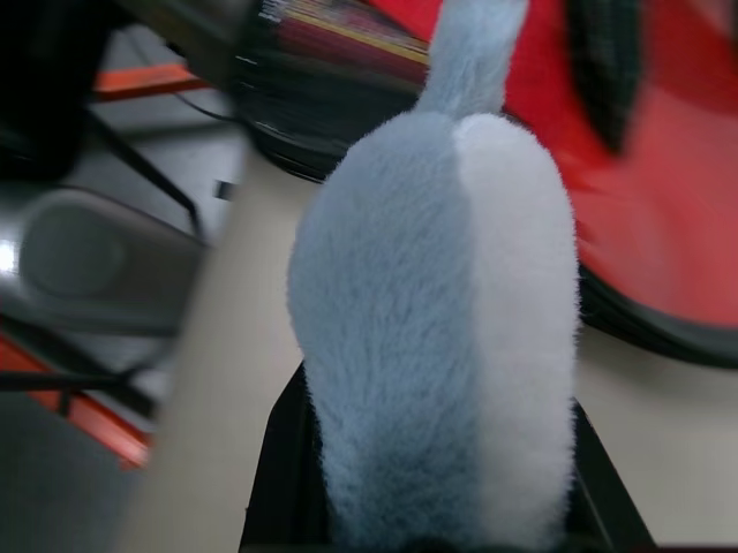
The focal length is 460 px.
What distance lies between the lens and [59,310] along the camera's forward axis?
0.925 ft

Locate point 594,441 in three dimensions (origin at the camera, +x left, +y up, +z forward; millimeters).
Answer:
(-37, -27, 72)

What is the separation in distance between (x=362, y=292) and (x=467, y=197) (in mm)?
17

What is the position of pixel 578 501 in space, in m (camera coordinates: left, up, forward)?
(-0.030, -0.031, 0.062)

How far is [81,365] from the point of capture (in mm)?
860

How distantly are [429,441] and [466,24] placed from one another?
6.1 cm

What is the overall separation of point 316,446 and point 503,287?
35 millimetres

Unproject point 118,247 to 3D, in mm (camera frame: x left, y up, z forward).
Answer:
(163, 19, 301)

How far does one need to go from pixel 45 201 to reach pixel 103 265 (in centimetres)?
5.1

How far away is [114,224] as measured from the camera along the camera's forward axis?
0.299 m

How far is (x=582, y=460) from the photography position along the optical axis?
0.067 metres

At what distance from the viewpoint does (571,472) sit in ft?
0.203

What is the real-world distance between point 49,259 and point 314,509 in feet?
0.915

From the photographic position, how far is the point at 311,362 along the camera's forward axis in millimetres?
61

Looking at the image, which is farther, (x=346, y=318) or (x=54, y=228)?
(x=54, y=228)

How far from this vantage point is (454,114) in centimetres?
6.3

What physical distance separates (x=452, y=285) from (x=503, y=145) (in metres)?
0.021

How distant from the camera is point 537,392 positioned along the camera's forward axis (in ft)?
0.184

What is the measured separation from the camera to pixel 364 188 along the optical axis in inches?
2.29

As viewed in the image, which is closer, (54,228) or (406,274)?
(406,274)

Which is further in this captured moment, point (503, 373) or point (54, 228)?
point (54, 228)
